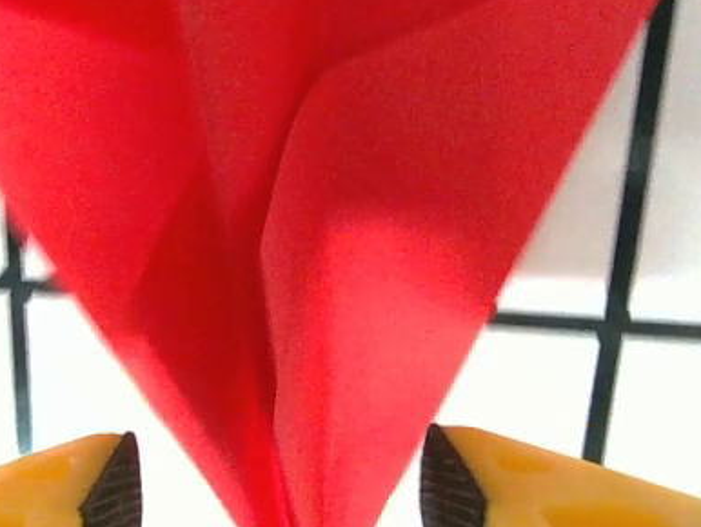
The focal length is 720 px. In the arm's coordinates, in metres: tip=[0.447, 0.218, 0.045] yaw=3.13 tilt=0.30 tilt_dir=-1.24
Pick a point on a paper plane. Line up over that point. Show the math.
Paper plane: at (284, 122)
Where the gripper would land: (287, 429)
Error right in the image ≈ 0.000 m
Error up in the image ≈ 0.044 m
Image right, in the arm's axes = (cos(yaw), sin(yaw)) = (cos(3.13), sin(3.13)) = (-1.000, 0.012)
Image up, in the arm's axes = (-sin(yaw), cos(yaw)) = (-0.012, -1.000)
Move = error right * image right + error up * image up = 0.000 * (-1.000, 0.012) + 0.044 * (-0.012, -1.000) = (-0.001, -0.044) m
Target = tip + move = (0.447, 0.218) + (-0.001, -0.044) = (0.446, 0.174) m
Distance to move = sqrt((-0.001)^2 + (-0.044)^2) = 0.044 m
Already lined up (within 0.02 m)? 0.044 >= 0.02, so no
